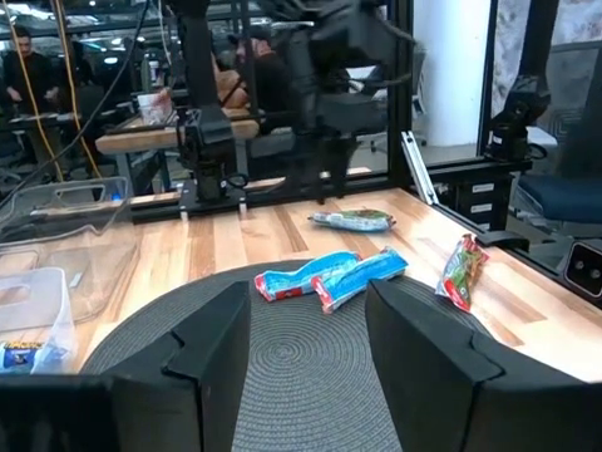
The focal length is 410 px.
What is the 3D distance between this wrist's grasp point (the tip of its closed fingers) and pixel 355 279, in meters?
0.334

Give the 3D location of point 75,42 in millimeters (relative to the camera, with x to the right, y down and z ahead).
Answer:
(-1820, -1486, 3156)

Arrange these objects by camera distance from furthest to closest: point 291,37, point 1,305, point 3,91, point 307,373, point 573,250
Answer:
point 3,91 > point 291,37 > point 573,250 > point 1,305 > point 307,373

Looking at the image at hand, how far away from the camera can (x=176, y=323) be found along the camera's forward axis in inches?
16.28

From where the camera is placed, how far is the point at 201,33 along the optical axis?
645 mm

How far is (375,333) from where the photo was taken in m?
0.097

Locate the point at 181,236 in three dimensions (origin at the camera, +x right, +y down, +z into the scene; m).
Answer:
(-0.193, 0.017, 0.642)

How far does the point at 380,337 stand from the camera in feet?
0.307

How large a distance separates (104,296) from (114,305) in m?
0.015

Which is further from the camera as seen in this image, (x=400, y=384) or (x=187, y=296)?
(x=187, y=296)

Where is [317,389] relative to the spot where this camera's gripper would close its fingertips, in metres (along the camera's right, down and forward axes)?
(0.010, 0.109, 0.209)

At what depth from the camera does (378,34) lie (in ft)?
1.463

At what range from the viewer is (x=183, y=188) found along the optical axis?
0.814 m

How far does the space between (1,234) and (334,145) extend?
0.421 meters

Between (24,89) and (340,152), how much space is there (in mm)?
3585

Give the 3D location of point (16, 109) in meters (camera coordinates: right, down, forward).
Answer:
(-2.331, -0.953, 3.164)

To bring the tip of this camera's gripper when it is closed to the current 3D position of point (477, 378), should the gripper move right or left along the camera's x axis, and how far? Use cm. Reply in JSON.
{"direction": "right", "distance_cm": 2.3}

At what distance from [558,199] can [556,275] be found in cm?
121.2

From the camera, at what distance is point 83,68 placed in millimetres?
3221

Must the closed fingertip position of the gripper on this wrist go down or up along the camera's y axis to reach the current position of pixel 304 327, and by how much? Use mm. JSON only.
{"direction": "down", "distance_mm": 78}

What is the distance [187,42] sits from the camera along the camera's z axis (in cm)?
64.0

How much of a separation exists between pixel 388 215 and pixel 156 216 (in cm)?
40.5

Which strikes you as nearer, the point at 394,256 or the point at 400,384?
the point at 400,384

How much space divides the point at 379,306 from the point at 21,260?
0.421 metres

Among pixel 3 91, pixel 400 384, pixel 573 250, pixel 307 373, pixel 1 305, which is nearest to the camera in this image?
pixel 400 384

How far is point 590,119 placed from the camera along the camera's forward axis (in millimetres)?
1607

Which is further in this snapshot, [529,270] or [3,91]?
[3,91]
